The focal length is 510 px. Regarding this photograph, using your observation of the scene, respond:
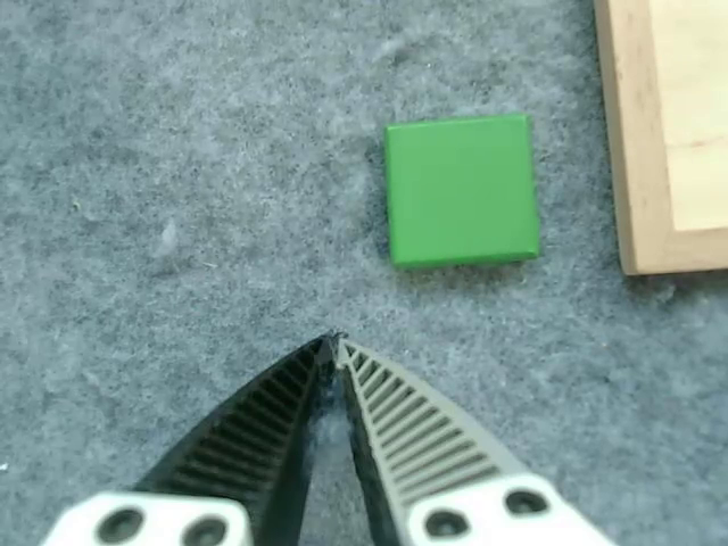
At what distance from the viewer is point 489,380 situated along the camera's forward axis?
0.128m

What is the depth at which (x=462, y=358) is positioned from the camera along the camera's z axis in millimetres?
129

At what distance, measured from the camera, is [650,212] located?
118 mm

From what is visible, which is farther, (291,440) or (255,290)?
(255,290)

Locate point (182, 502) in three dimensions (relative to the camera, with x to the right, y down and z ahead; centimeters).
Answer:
(-2.6, 3.2, 7.4)

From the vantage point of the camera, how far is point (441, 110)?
0.435ft

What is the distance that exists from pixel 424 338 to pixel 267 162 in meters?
0.062

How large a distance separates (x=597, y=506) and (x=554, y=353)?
1.47 inches

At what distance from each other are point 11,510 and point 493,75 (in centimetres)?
17.4

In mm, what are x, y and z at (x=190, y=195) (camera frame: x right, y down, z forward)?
(-47, -22, 139)

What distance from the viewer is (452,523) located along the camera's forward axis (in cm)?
7.3

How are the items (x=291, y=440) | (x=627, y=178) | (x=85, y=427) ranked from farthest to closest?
(x=85, y=427) > (x=627, y=178) > (x=291, y=440)

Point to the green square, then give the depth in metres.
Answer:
(461, 189), 0.122 metres

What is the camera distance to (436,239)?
4.80 inches

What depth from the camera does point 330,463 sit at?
13.1 centimetres

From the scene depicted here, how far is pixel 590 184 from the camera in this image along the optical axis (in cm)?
12.8

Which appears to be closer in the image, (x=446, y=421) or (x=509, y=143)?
(x=446, y=421)
